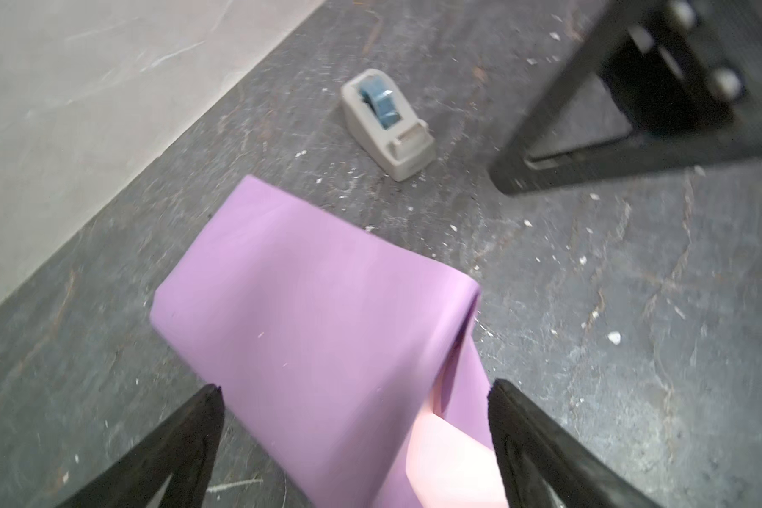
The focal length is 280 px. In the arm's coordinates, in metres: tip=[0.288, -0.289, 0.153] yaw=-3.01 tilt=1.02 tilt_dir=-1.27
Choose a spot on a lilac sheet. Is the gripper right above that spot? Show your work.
Lilac sheet: at (309, 316)
Where the gripper would land: (385, 409)
Gap right in the image: about -0.044 m
Gap up in the image: about 0.049 m
Image right, in the arm's axes = (cos(yaw), sin(yaw)) = (cos(-3.01), sin(-3.01)) = (-0.991, -0.131)
Image up, in the arm's axes = (-sin(yaw), cos(yaw)) = (0.131, -0.991)
Move = gap right * image right + gap up * image up = -0.044 * (-0.991, -0.131) + 0.049 * (0.131, -0.991) = (0.050, -0.043) m
Target = tip + move = (0.288, -0.289) + (0.050, -0.043) = (0.338, -0.332) m
Distance to move = sqrt(0.050^2 + (-0.043)^2) = 0.066 m
Lined up (within 0.02 m)? 0.066 >= 0.02, so no
